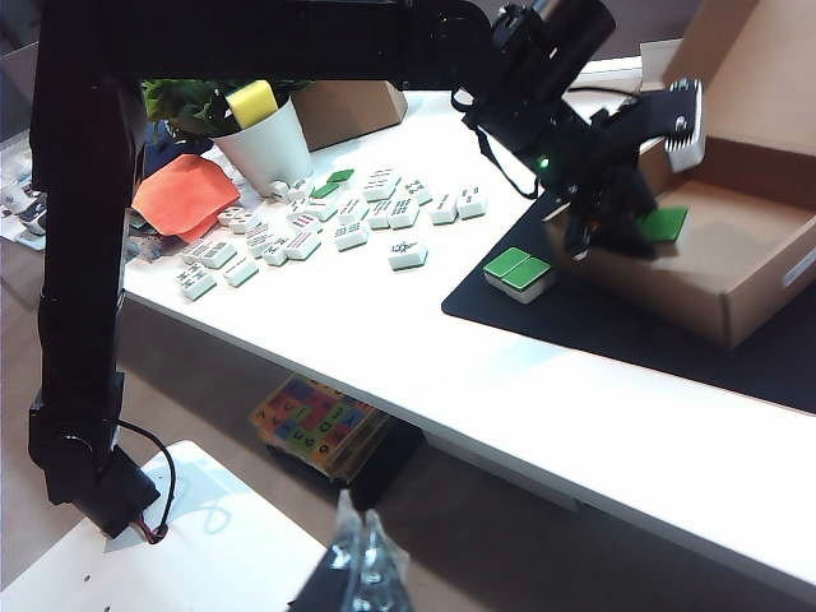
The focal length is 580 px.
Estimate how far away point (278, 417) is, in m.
1.51
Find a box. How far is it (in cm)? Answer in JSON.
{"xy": [755, 204], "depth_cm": 56.4}
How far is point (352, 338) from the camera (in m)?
0.65
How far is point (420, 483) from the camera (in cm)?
141.2
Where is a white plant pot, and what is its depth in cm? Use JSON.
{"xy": [268, 152], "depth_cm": 104.0}
